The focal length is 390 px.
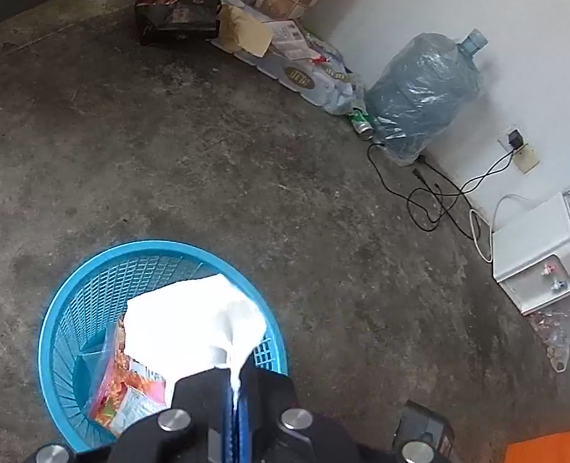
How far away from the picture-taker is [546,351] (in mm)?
1311

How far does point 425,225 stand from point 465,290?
23.2 centimetres

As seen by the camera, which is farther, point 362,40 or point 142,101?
point 362,40

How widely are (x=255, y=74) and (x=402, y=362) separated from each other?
0.81 meters

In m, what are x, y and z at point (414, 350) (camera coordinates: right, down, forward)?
(0.306, 0.266, 0.829)

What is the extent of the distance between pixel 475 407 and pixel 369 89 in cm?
104.3

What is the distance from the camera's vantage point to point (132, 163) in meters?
0.65

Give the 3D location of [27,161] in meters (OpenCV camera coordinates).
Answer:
(-0.427, -0.125, 0.536)

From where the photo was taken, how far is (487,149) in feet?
4.01

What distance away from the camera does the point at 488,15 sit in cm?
94.5

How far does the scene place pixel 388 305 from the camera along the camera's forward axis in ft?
2.77

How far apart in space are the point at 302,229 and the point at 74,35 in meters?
0.70

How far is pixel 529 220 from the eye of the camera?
3.997 feet

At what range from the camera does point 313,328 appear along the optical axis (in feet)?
2.29

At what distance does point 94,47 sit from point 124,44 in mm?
78

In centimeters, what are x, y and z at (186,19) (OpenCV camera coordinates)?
(-20.8, -48.9, 76.7)

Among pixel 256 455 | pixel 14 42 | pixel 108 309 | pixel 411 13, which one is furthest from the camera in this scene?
pixel 411 13

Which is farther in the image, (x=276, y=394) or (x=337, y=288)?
(x=337, y=288)

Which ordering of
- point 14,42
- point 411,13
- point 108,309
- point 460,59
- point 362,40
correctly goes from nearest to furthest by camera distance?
point 108,309
point 14,42
point 460,59
point 411,13
point 362,40

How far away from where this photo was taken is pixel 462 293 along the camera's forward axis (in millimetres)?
1052

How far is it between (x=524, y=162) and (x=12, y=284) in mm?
1486

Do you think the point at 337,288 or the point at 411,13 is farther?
the point at 411,13

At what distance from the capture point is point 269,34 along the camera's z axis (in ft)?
2.79
